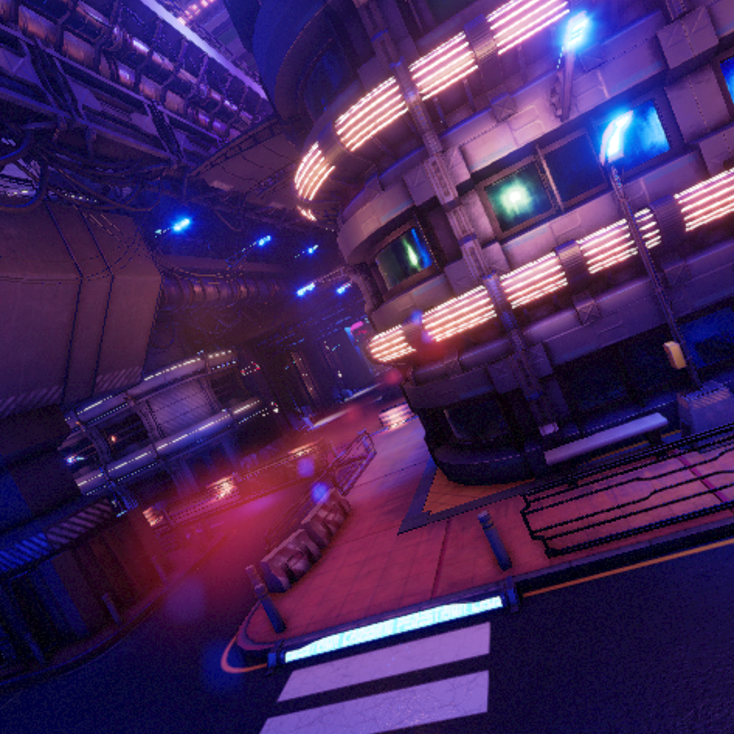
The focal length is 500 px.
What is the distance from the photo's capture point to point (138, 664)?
12047mm

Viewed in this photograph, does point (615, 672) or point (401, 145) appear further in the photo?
point (401, 145)

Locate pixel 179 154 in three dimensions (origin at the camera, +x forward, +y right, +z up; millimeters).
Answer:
(19650, -7176, 8083)

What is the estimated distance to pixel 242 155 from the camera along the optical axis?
60.8 feet

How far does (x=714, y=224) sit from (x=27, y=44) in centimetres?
1813

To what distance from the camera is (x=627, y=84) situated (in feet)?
33.4

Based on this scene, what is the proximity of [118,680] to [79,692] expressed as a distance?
1.26 m

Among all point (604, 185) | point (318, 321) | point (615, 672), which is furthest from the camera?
point (318, 321)

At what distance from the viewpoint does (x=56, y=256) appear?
1675cm

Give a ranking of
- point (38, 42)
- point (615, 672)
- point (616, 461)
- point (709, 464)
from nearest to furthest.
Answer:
1. point (615, 672)
2. point (616, 461)
3. point (709, 464)
4. point (38, 42)

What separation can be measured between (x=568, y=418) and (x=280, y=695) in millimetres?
8511

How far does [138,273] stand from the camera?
20178 millimetres

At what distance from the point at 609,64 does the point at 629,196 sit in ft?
8.50

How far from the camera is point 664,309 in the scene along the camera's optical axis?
9649 mm

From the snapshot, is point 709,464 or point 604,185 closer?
point 709,464

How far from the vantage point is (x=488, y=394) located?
12.4m

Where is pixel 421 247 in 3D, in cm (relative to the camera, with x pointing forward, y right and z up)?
(1257, 137, 295)

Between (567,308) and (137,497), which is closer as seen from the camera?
(567,308)

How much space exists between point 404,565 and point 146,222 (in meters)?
43.0

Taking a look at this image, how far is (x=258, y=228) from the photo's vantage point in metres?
40.4

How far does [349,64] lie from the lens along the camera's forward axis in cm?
1167

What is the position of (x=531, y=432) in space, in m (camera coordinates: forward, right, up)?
(12.00, 4.03, -1.62)

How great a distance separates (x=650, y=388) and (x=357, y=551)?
26.4 ft
